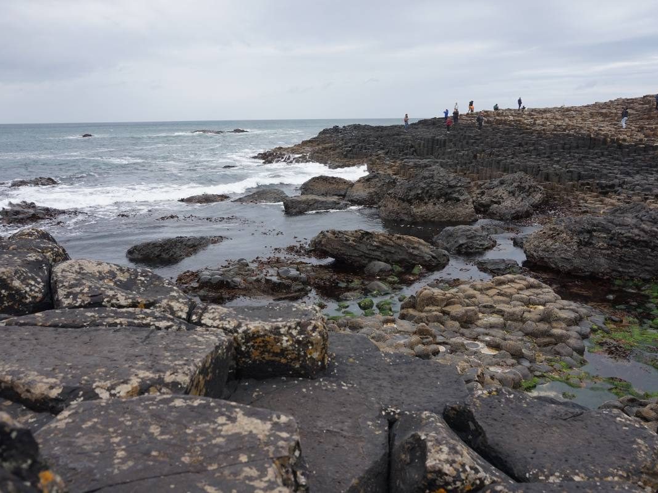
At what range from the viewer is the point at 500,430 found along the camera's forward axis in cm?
377

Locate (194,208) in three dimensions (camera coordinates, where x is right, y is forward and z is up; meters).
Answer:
(-7.69, 26.22, 2.19)

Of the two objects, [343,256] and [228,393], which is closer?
[228,393]

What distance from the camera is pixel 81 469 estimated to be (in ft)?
7.64

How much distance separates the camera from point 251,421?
277cm

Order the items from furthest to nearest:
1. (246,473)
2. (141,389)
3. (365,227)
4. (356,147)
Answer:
1. (356,147)
2. (365,227)
3. (141,389)
4. (246,473)

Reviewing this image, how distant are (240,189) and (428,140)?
17528 millimetres

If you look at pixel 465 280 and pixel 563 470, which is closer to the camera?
pixel 563 470

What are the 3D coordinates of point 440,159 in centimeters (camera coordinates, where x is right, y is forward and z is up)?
(817, 3415, 641)

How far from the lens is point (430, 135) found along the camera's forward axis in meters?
46.8

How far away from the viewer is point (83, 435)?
100 inches

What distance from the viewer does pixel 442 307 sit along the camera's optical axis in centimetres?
1104

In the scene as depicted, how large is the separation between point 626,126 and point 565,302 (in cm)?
4015

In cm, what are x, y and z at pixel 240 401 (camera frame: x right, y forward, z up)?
(-73, 379, -128)

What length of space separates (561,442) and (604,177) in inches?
1024

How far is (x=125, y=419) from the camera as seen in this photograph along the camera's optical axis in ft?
8.76

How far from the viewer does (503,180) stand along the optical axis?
78.9 ft

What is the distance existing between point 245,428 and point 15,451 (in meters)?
1.20

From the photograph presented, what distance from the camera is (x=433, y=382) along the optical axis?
4.51 meters

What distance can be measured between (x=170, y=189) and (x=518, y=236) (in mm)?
23926

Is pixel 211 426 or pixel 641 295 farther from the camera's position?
pixel 641 295

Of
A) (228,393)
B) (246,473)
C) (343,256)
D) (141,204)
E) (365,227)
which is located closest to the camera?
(246,473)

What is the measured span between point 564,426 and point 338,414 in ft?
6.14
